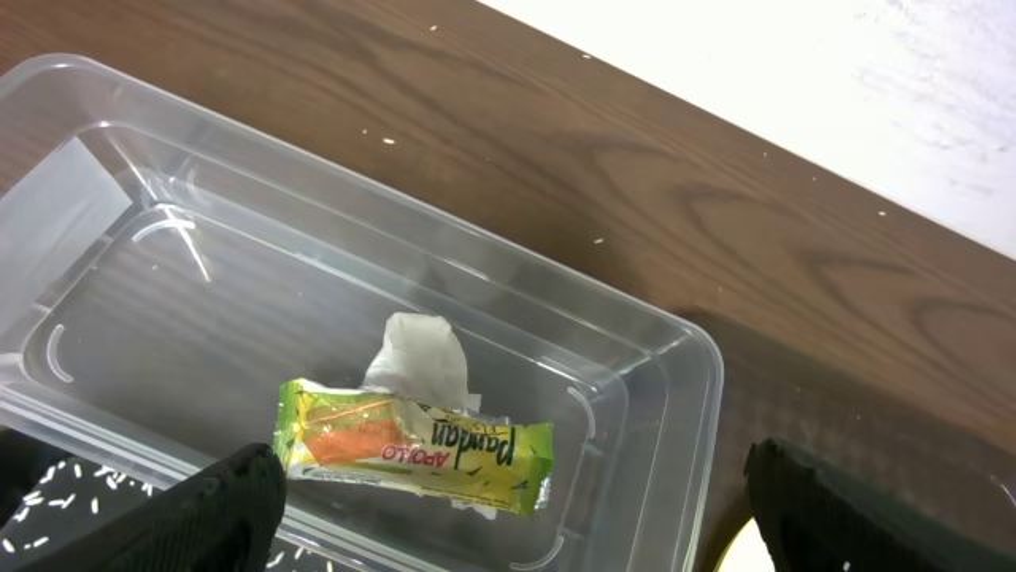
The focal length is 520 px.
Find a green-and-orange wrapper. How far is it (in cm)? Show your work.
Position in the image: (369, 437)
Edges: (278, 425), (551, 470)
Span in pixels = √((551 - 278)² + (470 - 425)²) = 277 px
Actual span ≈ 13.0 cm
Distance from the camera = focal length · actual span / span in pixels = 520 · 13.0 / 277 = 24.4 cm
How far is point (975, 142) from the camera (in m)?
0.382
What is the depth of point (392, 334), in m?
0.270
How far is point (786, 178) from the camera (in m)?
0.429
